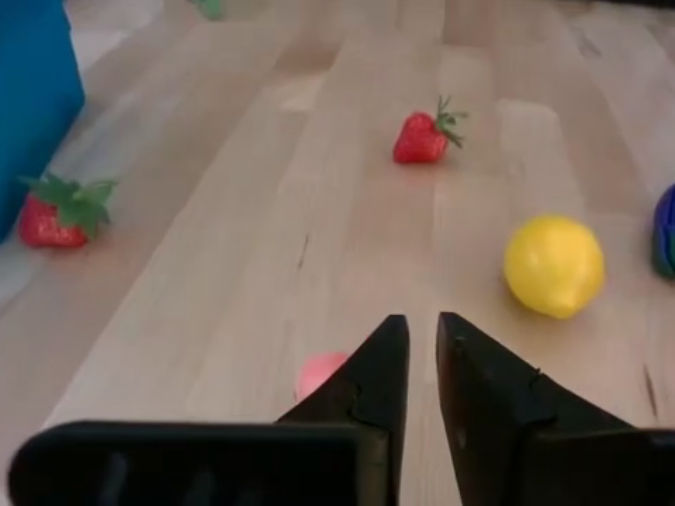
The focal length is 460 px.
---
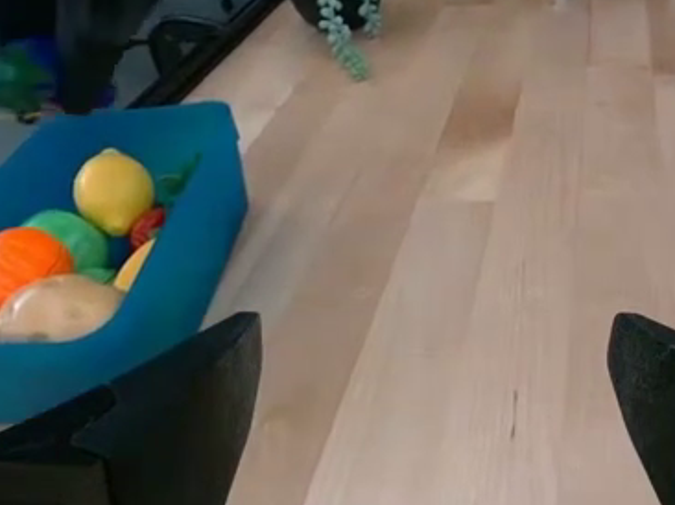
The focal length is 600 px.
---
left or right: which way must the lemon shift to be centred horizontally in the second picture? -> Right.
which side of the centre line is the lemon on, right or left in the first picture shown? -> Right.
